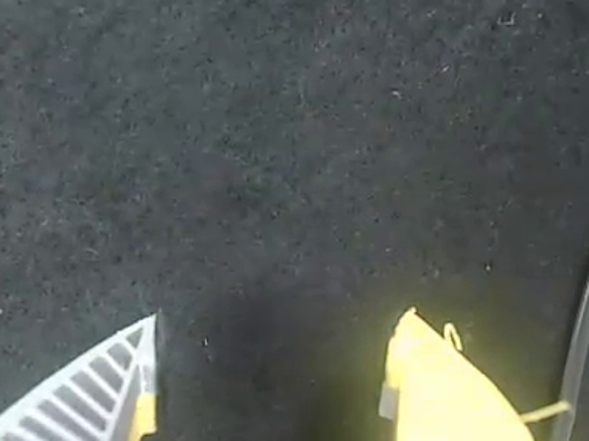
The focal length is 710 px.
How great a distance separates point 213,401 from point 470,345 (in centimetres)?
5.8

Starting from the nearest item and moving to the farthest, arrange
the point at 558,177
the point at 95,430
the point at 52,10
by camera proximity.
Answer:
the point at 95,430, the point at 52,10, the point at 558,177

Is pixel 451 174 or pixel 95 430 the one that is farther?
pixel 451 174

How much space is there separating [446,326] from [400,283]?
0.58 inches

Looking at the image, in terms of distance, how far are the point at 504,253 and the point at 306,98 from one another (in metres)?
0.055

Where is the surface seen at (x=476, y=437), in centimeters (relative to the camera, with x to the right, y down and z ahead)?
(2.4, 2.9, 9.6)

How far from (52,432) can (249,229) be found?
0.211 ft

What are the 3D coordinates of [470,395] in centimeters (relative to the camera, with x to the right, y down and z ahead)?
(2.5, 2.5, 10.5)

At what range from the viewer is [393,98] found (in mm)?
149

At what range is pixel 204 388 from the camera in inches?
5.83

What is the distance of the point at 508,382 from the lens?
0.533 ft

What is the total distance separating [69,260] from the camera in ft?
0.458

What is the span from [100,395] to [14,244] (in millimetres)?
50

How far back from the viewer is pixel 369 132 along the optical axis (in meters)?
0.149

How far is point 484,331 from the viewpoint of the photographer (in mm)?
159

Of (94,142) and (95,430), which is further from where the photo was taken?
(94,142)

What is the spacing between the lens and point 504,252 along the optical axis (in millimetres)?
158

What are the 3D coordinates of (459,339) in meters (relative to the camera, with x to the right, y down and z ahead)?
(0.036, 0.026, 0.159)

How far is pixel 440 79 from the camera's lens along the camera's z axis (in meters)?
0.150

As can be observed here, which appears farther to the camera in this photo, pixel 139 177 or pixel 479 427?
pixel 139 177

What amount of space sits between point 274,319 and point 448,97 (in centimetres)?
5.9

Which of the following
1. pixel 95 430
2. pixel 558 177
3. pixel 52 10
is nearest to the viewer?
pixel 95 430

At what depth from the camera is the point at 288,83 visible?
14.4cm
